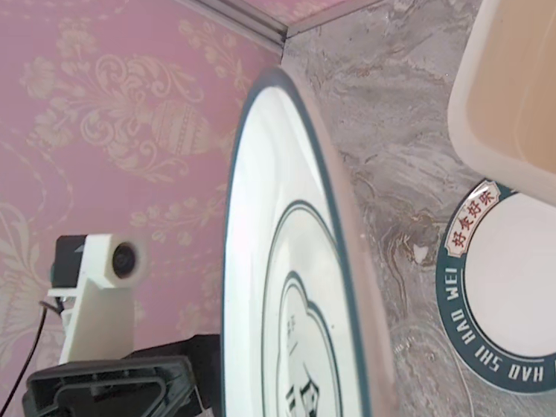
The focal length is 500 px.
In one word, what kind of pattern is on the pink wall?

Floral

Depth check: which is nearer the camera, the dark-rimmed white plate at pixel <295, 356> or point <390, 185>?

The dark-rimmed white plate at pixel <295, 356>

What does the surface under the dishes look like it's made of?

It looks like grey stone or a marble-effect material.

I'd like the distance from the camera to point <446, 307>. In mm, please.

Approximately 452mm

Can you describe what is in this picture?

A white dish with a dark rim is tilted up in front of the camera, with another dark-rimmed plate and a beige container on a grey marbled surface beside a pink patterned wall, and a small camera and black gripper parts at the lower left.

